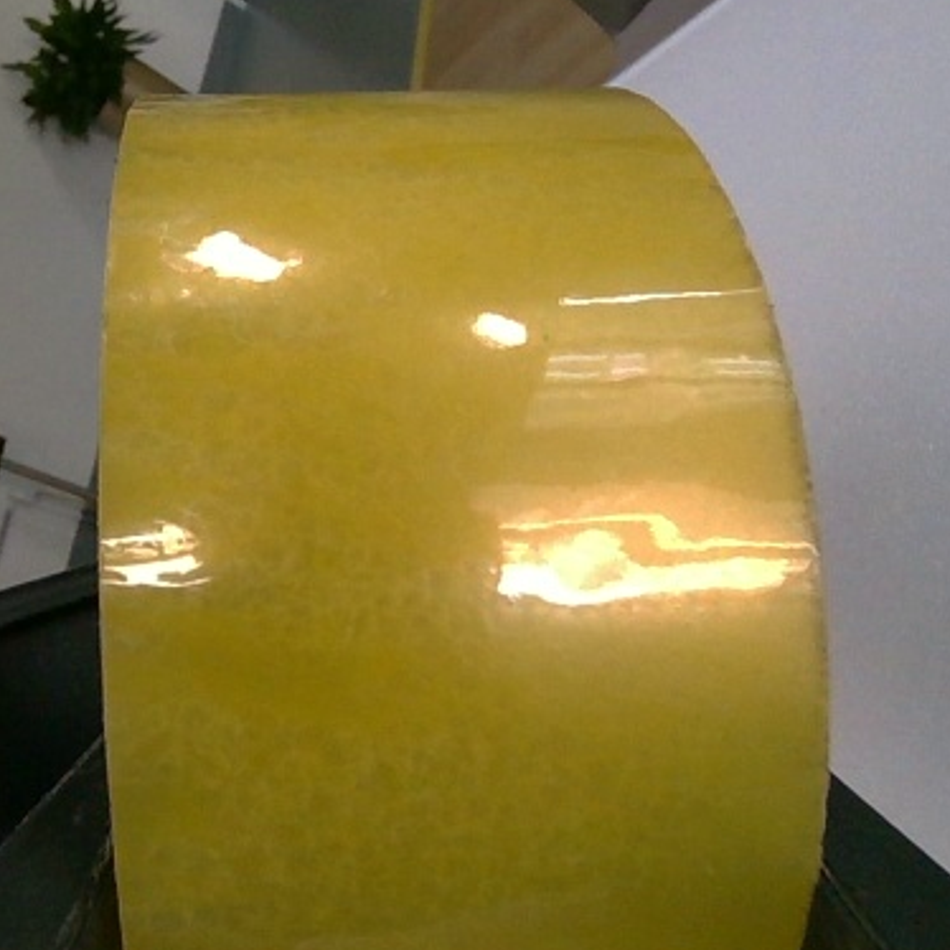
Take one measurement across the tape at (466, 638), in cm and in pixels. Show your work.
True size ≈ 4.5 cm
Edge pixels: (104, 589), (815, 577)
Apparent size = √((815 - 104)² + (589 - 577)²) = 711 px
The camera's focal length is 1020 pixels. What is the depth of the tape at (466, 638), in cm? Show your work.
Distance = focal length × true size / apparent size = 1020 × 4.5 / 711 = 6.5 cm
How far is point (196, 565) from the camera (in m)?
0.06
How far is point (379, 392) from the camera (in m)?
0.07
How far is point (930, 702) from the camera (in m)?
0.35
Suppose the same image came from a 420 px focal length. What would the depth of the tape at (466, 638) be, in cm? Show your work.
Distance = focal length × true size / apparent size = 420 × 4.5 / 711 = 2.7 cm
